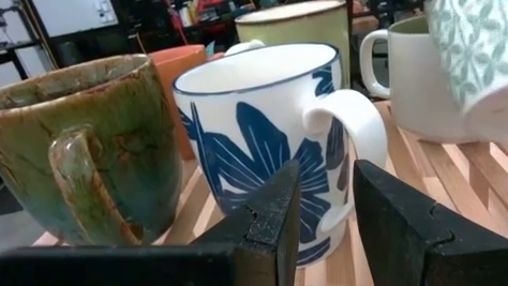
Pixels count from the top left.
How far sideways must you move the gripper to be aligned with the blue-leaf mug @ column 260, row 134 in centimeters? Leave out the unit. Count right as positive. -2.4
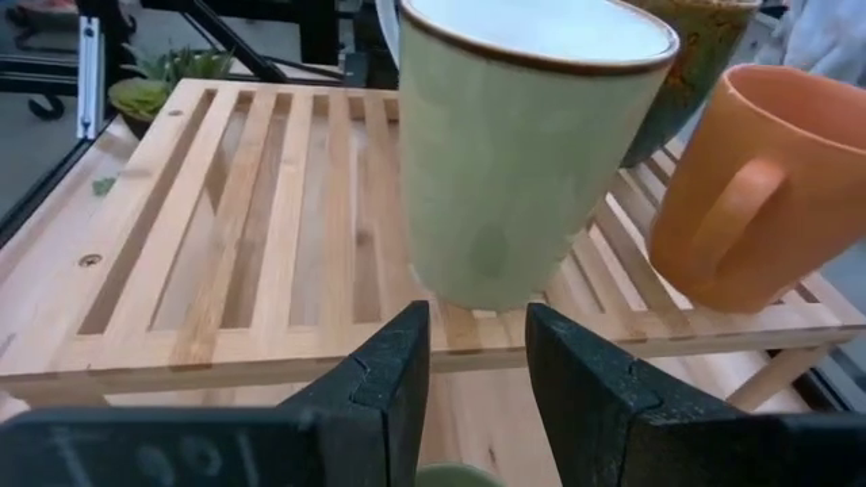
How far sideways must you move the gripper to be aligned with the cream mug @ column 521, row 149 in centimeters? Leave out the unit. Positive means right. +1.7
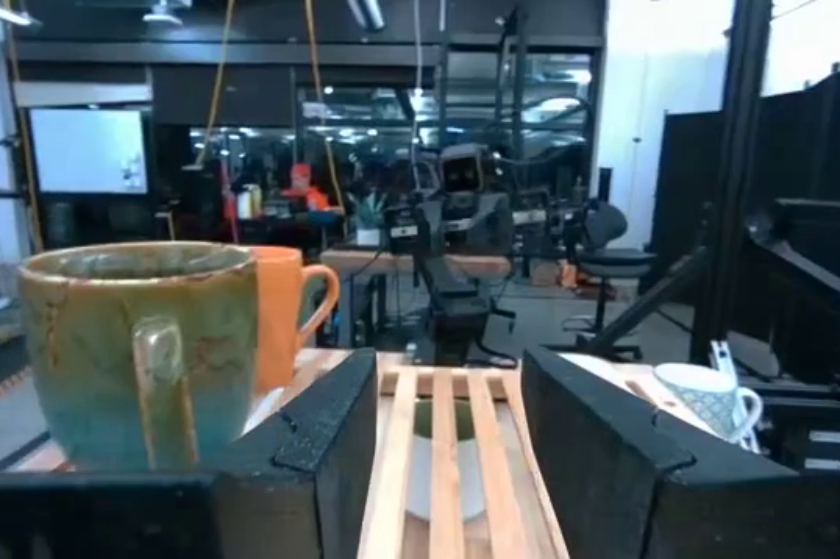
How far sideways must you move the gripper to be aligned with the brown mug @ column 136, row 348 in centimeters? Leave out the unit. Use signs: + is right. -10.2
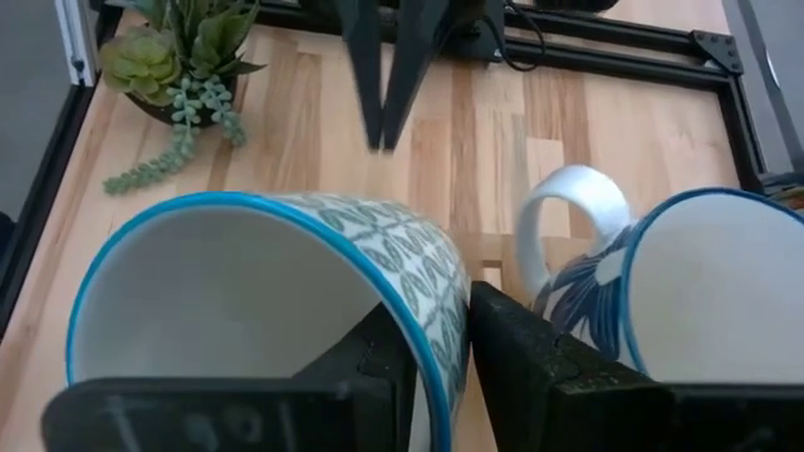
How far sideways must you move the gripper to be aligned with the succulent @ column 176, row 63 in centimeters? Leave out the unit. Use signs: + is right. -20.6
